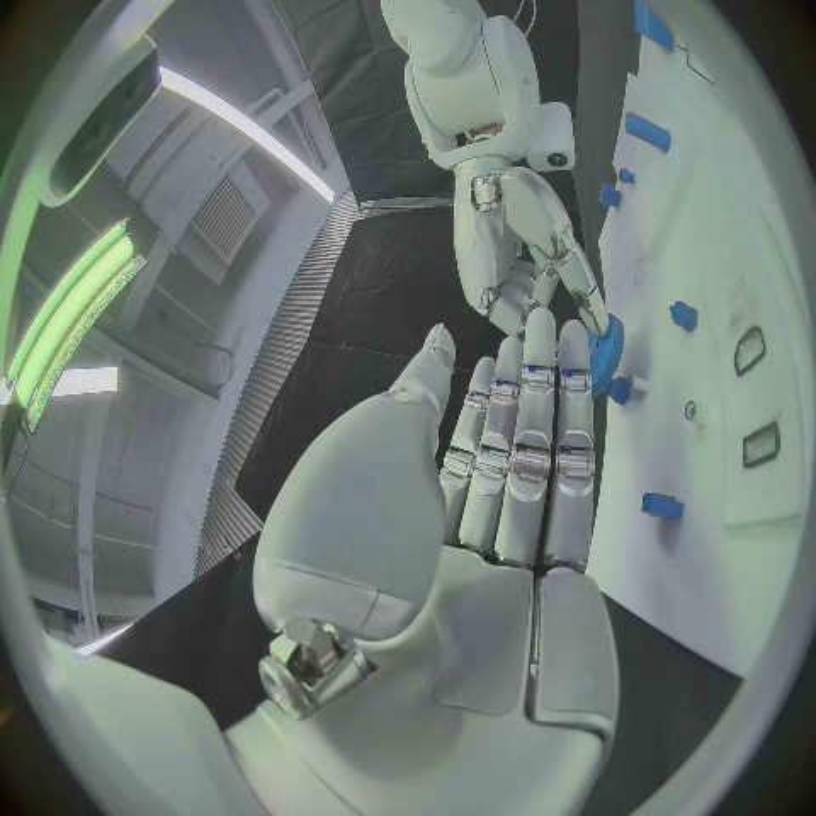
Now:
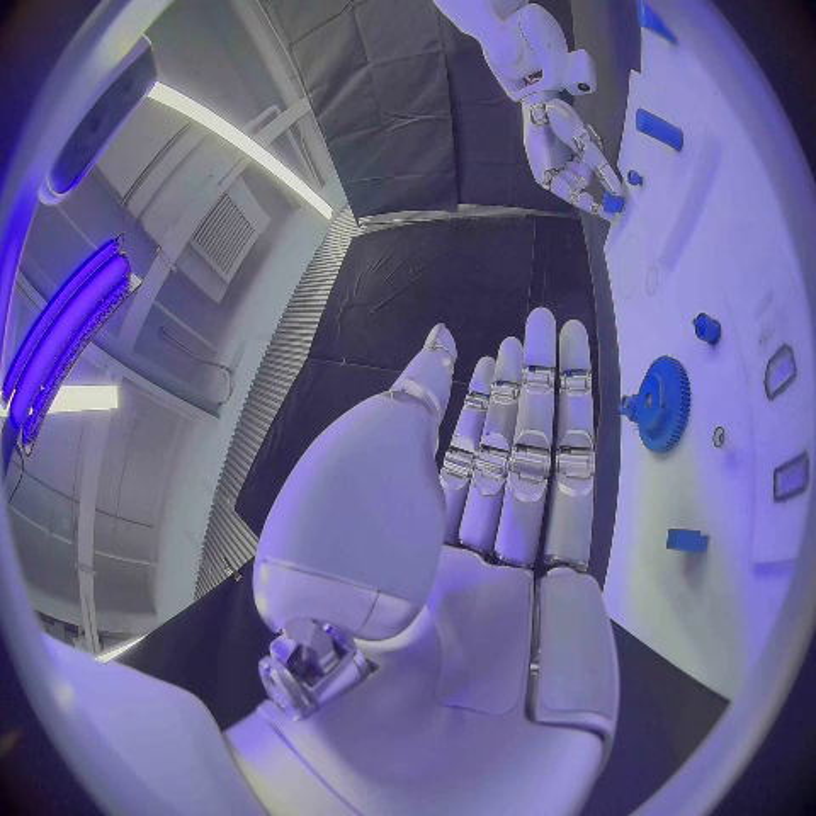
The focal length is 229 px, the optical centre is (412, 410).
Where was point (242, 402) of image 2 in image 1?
[242, 383]
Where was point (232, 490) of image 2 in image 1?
[231, 471]
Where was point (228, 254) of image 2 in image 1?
[229, 236]
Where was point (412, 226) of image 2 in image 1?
[414, 212]
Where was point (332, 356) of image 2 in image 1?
[332, 339]
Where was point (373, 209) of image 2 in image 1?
[375, 194]
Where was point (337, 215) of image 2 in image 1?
[339, 197]
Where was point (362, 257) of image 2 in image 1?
[364, 241]
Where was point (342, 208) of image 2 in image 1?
[344, 191]
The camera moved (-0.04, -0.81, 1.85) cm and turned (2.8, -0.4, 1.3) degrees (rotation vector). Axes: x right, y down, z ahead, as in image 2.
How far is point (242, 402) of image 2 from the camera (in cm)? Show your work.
Match in image 1: (242, 383)
Lens distortion: too large to triangulate
Depth by eye ~ 132.5 cm
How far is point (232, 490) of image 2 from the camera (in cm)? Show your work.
Match in image 1: (231, 471)
Lens distortion: too large to triangulate
Depth by eye ~ 111.8 cm
